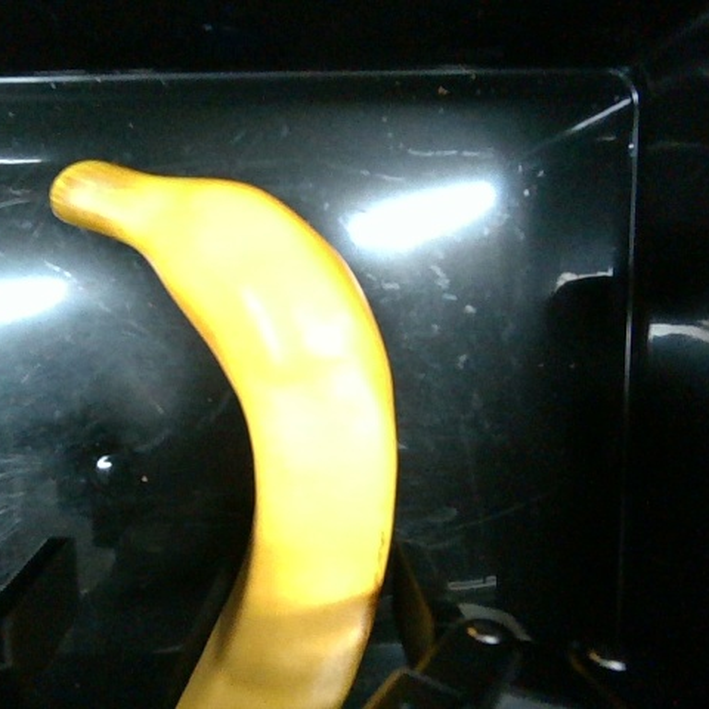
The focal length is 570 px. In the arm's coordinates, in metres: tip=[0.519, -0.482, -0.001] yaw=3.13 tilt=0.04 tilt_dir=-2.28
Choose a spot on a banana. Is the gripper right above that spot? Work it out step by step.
Banana: at (303, 443)
Where the gripper would land: (234, 577)
Gap right in the image ≈ 0.017 m
Gap up in the image ≈ 0.046 m
Image right, in the arm's axes = (cos(yaw), sin(yaw)) = (cos(3.13), sin(3.13)) = (-1.000, 0.012)
Image up, in the arm's axes = (-sin(yaw), cos(yaw)) = (-0.012, -1.000)
Move = gap right × image right + gap up × image up = 0.017 × (-1.000, 0.012) + 0.046 × (-0.012, -1.000) = (-0.018, -0.046) m
Target = tip + move = (0.519, -0.482) + (-0.018, -0.046) = (0.501, -0.528) m
Length of the move = √((-0.018)² + (-0.046)²) = 0.049 m
Lined up (within 0.02 m)? 0.049 ≥ 0.02, so no
